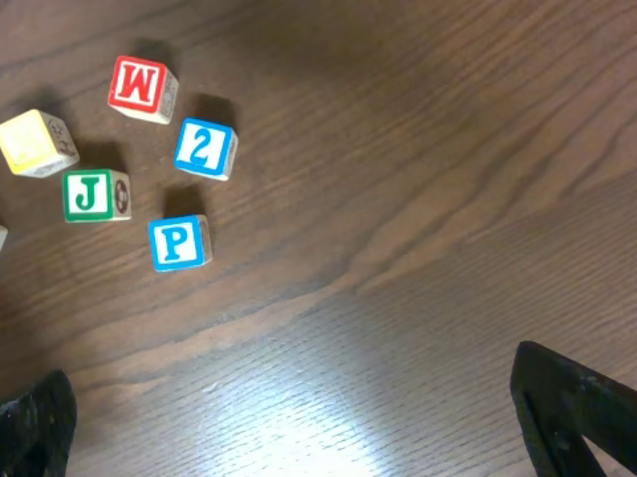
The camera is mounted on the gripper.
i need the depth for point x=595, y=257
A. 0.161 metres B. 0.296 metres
B.
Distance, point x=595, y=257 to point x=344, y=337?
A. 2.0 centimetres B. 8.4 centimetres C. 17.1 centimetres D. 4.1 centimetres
C.
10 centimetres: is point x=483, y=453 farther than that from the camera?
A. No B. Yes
B.
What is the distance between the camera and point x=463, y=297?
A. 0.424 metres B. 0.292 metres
B.
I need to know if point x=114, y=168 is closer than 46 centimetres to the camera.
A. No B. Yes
B.
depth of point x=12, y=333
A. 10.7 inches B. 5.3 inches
A.
